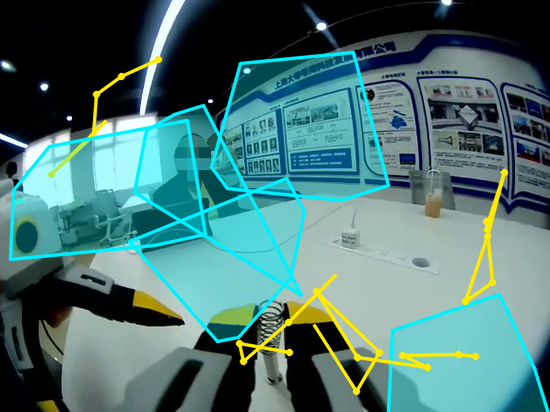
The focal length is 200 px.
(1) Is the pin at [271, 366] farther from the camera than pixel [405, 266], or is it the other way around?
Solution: pixel [405, 266]
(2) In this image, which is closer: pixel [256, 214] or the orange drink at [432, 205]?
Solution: orange drink at [432, 205]
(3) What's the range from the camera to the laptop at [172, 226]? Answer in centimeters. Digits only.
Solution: 49.7
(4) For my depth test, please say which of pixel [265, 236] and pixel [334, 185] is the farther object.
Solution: pixel [334, 185]
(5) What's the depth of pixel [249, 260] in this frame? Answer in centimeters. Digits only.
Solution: 39.6
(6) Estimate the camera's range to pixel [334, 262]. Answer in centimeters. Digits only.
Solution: 35.5
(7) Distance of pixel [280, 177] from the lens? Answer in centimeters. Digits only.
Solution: 315.7
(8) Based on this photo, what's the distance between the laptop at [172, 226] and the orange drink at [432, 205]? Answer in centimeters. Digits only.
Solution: 86.3
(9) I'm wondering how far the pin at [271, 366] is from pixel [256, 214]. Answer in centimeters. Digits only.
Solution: 67.5
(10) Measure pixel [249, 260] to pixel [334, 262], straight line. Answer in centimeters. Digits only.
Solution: 17.7
